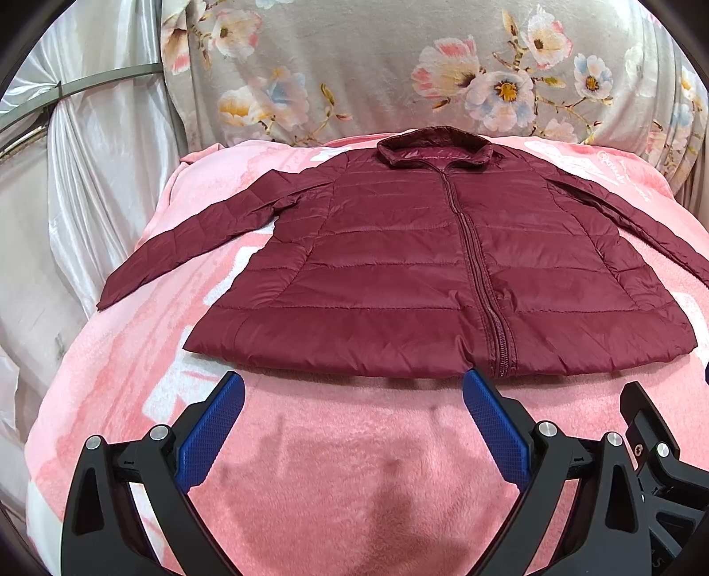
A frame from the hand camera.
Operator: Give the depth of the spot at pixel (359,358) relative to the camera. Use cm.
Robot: Maybe 17.2 cm.
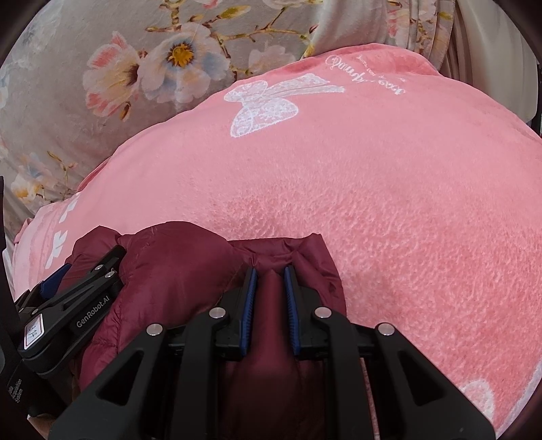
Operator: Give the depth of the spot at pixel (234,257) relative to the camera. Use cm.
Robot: Maybe 12.8 cm.
